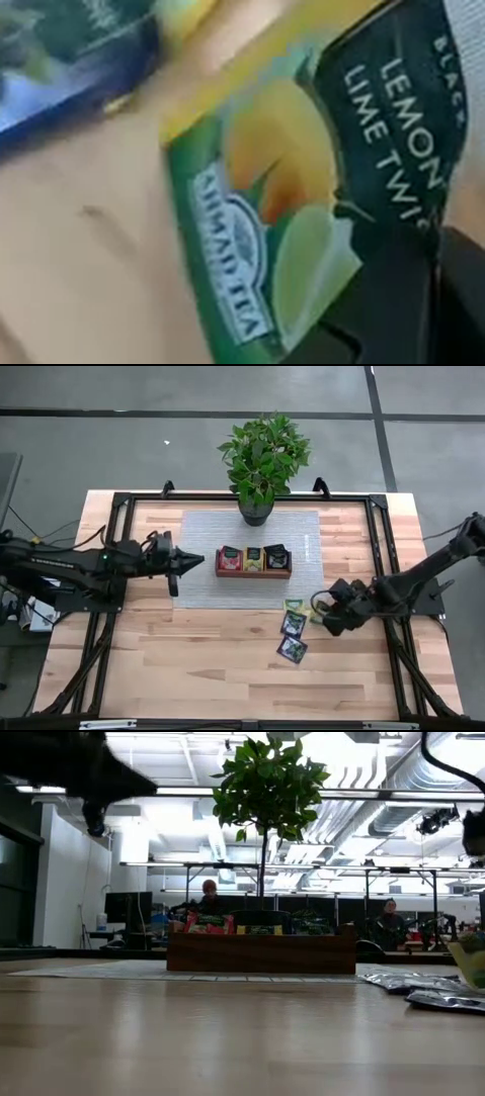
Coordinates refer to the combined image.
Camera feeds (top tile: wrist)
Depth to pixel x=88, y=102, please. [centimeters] roughly 15.8 cm
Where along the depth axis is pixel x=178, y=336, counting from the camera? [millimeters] roughly 157 mm
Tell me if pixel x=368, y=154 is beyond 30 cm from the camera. no
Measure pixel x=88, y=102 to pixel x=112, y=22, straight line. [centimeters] roughly 1.7 cm
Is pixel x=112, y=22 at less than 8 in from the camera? yes
